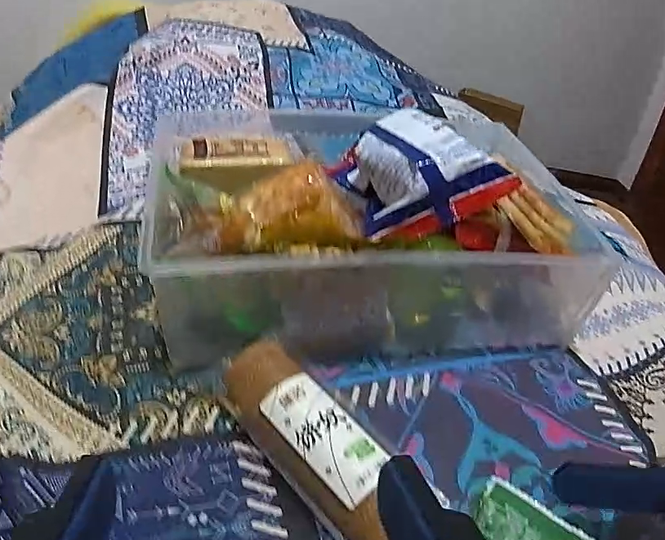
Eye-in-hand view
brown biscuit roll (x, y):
column 313, row 454
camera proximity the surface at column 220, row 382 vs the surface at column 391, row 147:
The surface at column 220, row 382
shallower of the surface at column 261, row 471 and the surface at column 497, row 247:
The surface at column 261, row 471
